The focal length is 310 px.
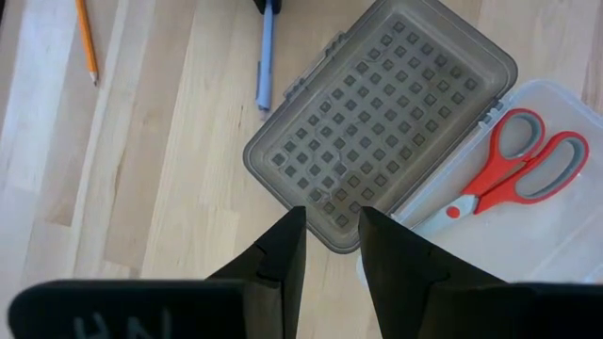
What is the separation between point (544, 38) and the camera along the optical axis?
0.274m

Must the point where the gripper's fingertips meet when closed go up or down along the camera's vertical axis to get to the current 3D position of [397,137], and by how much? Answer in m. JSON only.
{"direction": "up", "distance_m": 0.052}

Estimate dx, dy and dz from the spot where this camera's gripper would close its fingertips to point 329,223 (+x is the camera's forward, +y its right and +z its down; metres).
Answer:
(0.179, 0.014, 0.029)

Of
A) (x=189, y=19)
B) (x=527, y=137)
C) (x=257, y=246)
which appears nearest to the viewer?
(x=257, y=246)

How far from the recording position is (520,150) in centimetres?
26.4

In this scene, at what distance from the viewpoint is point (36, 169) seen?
341mm

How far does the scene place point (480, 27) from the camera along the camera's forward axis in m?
0.283

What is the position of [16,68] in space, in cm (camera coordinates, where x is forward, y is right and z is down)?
(35.2, -33.5, -12.1)

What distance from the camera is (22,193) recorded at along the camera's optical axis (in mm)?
342

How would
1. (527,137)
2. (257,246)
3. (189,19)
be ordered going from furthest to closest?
(189,19) > (527,137) > (257,246)

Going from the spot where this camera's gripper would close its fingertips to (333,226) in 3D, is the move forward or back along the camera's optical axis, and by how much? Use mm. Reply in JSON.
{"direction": "forward", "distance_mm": 178}

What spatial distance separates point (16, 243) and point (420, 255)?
44.6 cm

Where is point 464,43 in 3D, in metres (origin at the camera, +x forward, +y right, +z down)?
(0.279, 0.148, -0.119)

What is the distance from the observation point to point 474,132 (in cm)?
27.3

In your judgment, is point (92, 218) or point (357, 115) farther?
point (92, 218)

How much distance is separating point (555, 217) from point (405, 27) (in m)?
0.216

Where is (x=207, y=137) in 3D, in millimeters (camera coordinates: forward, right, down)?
(314, -99, -35)

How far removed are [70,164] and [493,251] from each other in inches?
17.36

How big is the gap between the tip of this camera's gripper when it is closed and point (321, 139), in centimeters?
19.2

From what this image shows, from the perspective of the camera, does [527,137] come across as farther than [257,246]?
Yes

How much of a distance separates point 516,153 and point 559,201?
2.28 inches

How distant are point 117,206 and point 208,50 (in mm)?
193

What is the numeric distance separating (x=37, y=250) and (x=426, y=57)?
0.457 m

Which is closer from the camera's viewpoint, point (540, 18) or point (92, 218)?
point (540, 18)

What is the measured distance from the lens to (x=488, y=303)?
0.042m

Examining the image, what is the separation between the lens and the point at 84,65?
1.116 ft

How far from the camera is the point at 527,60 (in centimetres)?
27.5
